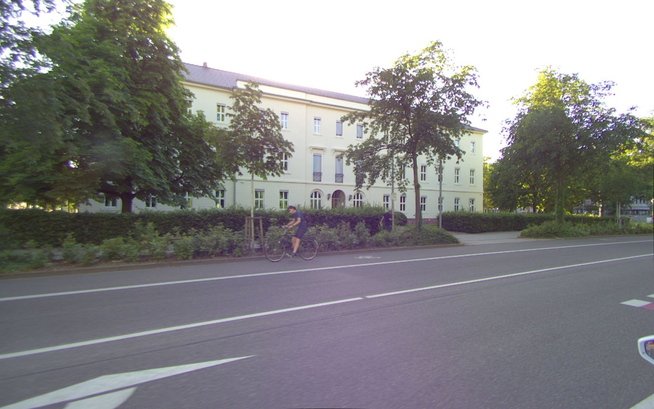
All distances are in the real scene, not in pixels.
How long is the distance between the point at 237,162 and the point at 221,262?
158 inches

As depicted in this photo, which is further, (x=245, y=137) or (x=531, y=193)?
(x=531, y=193)

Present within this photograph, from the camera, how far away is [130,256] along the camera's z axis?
10007 mm

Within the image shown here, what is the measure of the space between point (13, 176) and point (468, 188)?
4821 centimetres

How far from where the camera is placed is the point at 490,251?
12.4 meters

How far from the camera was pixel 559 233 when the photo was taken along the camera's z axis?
896 inches

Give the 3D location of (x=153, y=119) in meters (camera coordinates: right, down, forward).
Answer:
(-9.03, -4.30, 17.19)

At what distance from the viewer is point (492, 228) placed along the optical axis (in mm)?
28752

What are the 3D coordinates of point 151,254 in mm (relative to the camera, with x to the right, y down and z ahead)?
(-5634, 1427, 10584)

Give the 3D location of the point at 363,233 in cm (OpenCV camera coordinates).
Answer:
(146, 112, 1438)

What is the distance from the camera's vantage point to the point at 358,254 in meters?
11.9

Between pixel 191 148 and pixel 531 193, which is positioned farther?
pixel 531 193

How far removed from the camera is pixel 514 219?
98.9 ft

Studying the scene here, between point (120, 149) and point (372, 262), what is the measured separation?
11989 mm

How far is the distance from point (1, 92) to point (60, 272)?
5496 millimetres

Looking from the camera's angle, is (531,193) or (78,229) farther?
(531,193)

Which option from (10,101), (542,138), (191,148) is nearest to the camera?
(10,101)

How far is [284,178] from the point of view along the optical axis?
35482mm

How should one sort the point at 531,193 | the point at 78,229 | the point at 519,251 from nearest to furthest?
the point at 519,251 → the point at 78,229 → the point at 531,193

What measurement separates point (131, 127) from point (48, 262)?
12480 millimetres

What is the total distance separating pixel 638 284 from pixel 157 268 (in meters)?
11.3

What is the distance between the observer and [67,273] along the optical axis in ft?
27.3

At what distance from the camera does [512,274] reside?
7.59 meters
